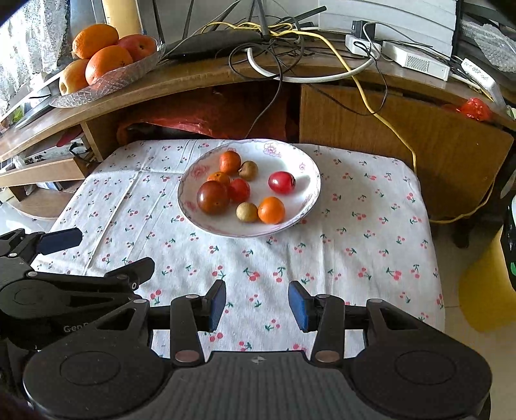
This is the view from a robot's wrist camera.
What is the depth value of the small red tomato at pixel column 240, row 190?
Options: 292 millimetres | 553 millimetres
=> 292 millimetres
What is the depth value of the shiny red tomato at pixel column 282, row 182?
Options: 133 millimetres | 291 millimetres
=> 291 millimetres
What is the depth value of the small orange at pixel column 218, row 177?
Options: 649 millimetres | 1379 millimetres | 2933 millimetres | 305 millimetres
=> 305 millimetres
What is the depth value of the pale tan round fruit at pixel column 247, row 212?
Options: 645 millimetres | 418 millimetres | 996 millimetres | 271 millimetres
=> 271 millimetres
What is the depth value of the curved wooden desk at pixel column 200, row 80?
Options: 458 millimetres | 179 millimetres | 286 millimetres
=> 286 millimetres
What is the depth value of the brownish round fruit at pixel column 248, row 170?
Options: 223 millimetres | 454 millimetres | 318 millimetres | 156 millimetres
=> 318 millimetres
